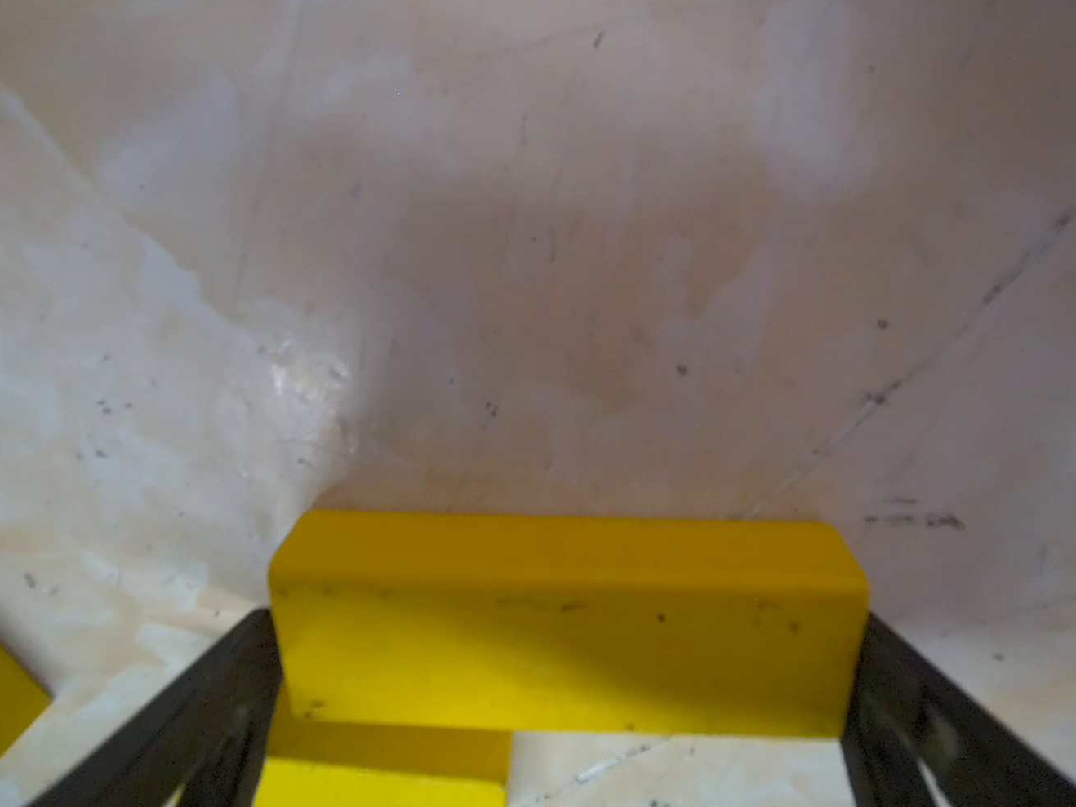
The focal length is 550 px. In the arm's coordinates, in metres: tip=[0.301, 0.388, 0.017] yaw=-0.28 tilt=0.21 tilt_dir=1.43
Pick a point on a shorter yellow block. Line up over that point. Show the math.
Shorter yellow block: pixel (349, 778)
Going straight down, the gripper lands at: (540, 650)
Offset right in the image ≈ -0.032 m
Offset up in the image ≈ -0.016 m
Image right, in the arm's axes = (cos(yaw), sin(yaw)) = (cos(-0.28), sin(-0.28)) = (0.961, -0.276)
Image up, in the arm's axes = (-sin(yaw), cos(yaw)) = (0.276, 0.961)
Move = offset right * image right + offset up * image up = -0.032 * (0.961, -0.276) + (-0.016) * (0.276, 0.961) = (-0.035, -0.007) m
New position = tip + move = (0.301, 0.388) + (-0.035, -0.007) = (0.266, 0.381) m
Length of the move = sqrt((-0.035)^2 + (-0.007)^2) = 0.036 m
Lined up before the move (within 0.02 m)? 0.036 >= 0.02, so no
